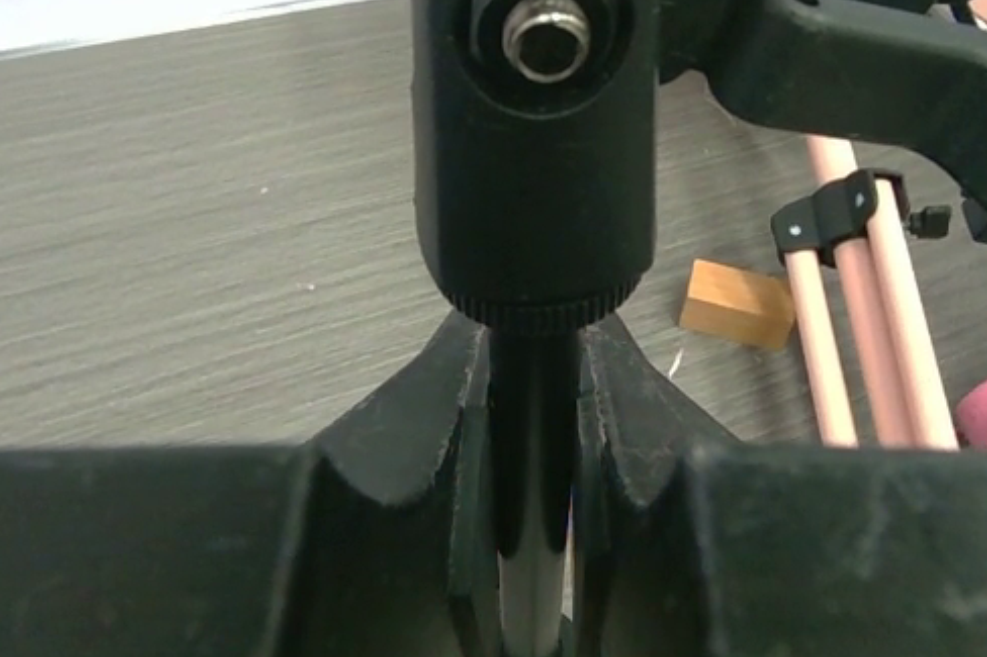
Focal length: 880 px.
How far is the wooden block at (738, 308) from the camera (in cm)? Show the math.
Physical size ~ 3.4 cm
Edges: (732, 340), (747, 269)
Size in pixels = sqrt((747 - 732)**2 + (340 - 269)**2) = 73 px
Distance from the camera = focal length * physical size / size in pixels = 880 * 3.4 / 73 = 41.0 cm
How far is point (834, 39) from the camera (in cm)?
14.1
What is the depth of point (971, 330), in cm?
43.1
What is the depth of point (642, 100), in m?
0.08
